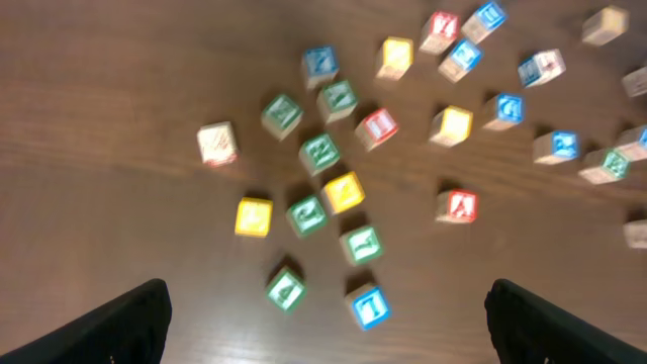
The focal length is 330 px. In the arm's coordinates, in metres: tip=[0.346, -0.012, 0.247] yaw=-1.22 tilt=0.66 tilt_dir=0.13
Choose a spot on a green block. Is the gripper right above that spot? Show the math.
Green block: at (286, 288)
Where the gripper would land: (282, 260)
Gap right in the image ≈ 0.004 m
Gap up in the image ≈ -0.025 m
Image right, in the arm's axes = (cos(yaw), sin(yaw)) = (cos(-1.22), sin(-1.22)) = (0.344, -0.939)
Image up, in the arm's axes = (-sin(yaw), cos(yaw)) = (0.939, 0.344)
Move = gap right × image right + gap up × image up = 0.004 × (0.344, -0.939) + (-0.025) × (0.939, 0.344) = (-0.022, -0.012) m
Goal = tip + move = (0.346, -0.012) + (-0.022, -0.012) = (0.324, -0.024) m
Length of the move = √((-0.022)² + (-0.012)²) = 0.025 m
Lined up (within 0.02 m)? 0.025 ≥ 0.02, so no
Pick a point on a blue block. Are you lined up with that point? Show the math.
Blue block: at (371, 309)
Where the gripper would land: (282, 260)
Gap right in the image ≈ 0.085 m
Gap up in the image ≈ -0.045 m
Image right, in the arm's axes = (cos(yaw), sin(yaw)) = (cos(-1.22), sin(-1.22)) = (0.344, -0.939)
Image up, in the arm's axes = (-sin(yaw), cos(yaw)) = (0.939, 0.344)
Move = gap right × image right + gap up × image up = 0.085 × (0.344, -0.939) + (-0.045) × (0.939, 0.344) = (-0.013, -0.095) m
Goal = tip + move = (0.346, -0.012) + (-0.013, -0.095) = (0.333, -0.107) m
Length of the move = √((-0.013)² + (-0.095)²) = 0.096 m
Lined up (within 0.02 m)? 0.096 ≥ 0.02, so no
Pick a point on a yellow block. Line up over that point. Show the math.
Yellow block: at (345, 193)
Where the gripper would land: (282, 260)
Gap right in the image ≈ 0.059 m
Gap up in the image ≈ 0.067 m
Image right, in the arm's axes = (cos(yaw), sin(yaw)) = (cos(-1.22), sin(-1.22)) = (0.344, -0.939)
Image up, in the arm's axes = (-sin(yaw), cos(yaw)) = (0.939, 0.344)
Move = gap right × image right + gap up × image up = 0.059 × (0.344, -0.939) + 0.067 × (0.939, 0.344) = (0.083, -0.032) m
Goal = tip + move = (0.346, -0.012) + (0.083, -0.032) = (0.429, -0.044) m
Length of the move = √(0.083² + (-0.032)²) = 0.089 m
Lined up before moving (within 0.02 m)? 0.089 ≥ 0.02, so no
